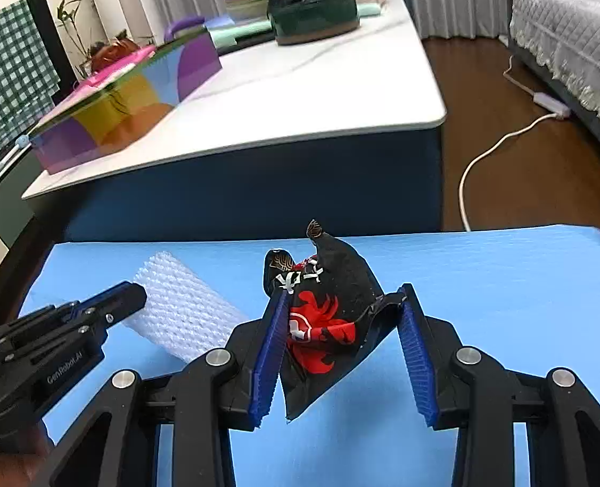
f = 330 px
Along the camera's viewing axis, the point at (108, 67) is 37.6cm out.
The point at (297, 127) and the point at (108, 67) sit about 37.4cm from each other.
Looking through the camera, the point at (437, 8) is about 142.3cm away.
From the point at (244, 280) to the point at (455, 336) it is 21.0cm.
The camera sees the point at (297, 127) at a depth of 22.0cm.
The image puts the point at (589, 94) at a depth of 54.2cm.
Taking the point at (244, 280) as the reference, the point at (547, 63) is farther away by 47.7cm.
